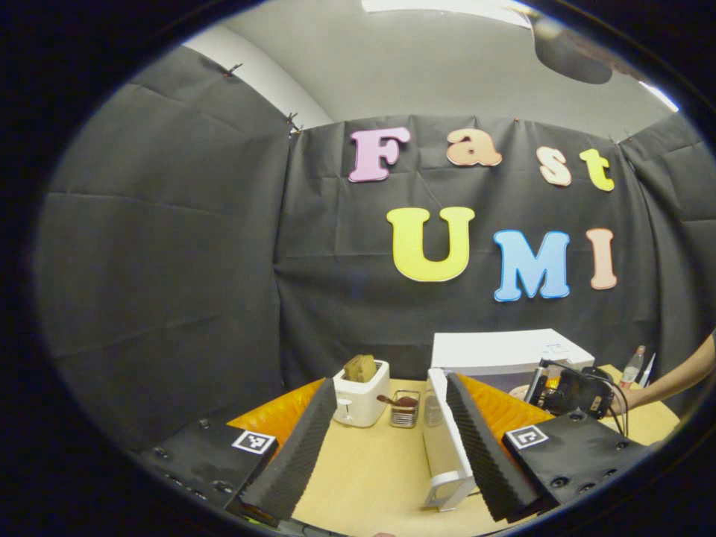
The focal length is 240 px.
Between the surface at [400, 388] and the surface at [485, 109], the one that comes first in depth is the surface at [400, 388].
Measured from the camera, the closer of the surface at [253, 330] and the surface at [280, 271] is the surface at [253, 330].
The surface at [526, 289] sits 745 mm from the camera.
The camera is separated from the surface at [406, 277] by 872 mm.
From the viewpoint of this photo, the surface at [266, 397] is 781 mm away.
